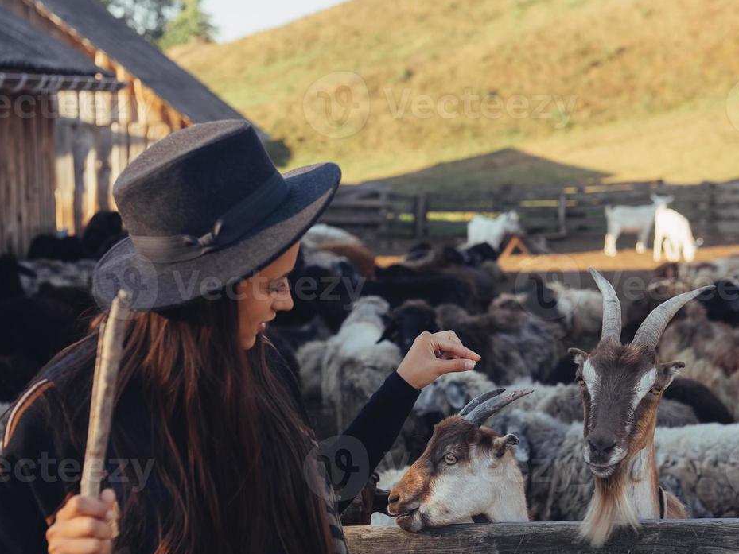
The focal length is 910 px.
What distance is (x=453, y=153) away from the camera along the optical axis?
41.4 meters

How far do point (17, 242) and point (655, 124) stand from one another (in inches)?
1360

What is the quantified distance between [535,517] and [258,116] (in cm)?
4218

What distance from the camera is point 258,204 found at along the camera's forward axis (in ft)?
6.34

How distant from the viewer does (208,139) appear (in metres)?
1.89

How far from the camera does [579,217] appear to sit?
25813 mm

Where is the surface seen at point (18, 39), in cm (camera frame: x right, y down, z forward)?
(-439, -297, 1160)

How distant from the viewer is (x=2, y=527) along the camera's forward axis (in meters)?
1.82

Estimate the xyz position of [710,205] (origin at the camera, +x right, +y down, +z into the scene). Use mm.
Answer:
(9294, -1946, 24636)

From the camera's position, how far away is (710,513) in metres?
5.37

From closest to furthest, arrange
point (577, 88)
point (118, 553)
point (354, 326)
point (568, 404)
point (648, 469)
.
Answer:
point (118, 553) < point (648, 469) < point (568, 404) < point (354, 326) < point (577, 88)

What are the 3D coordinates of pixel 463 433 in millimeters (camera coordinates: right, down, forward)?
(367, 613, 3526)

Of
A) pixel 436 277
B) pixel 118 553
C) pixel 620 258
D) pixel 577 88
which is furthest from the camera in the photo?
pixel 577 88

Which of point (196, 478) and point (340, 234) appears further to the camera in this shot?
point (340, 234)

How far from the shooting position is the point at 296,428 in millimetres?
2114

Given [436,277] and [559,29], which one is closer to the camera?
[436,277]

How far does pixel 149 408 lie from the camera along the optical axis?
6.31 feet

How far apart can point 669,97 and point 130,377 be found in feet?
147

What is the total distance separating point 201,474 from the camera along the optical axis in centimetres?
189

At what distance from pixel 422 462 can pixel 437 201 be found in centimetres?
2318

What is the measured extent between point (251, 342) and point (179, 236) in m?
0.31

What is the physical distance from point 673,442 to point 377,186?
74.6 feet
